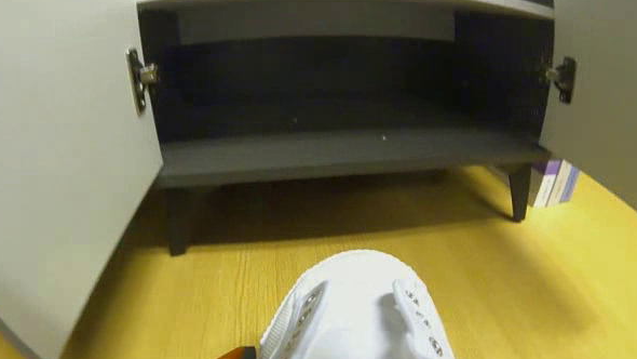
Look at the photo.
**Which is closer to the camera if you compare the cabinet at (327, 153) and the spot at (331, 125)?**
cabinet at (327, 153)

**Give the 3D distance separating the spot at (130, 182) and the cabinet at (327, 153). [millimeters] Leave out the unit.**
196

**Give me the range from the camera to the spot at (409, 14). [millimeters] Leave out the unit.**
536

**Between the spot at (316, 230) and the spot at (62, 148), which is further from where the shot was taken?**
spot at (316, 230)

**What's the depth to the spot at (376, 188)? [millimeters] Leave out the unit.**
538

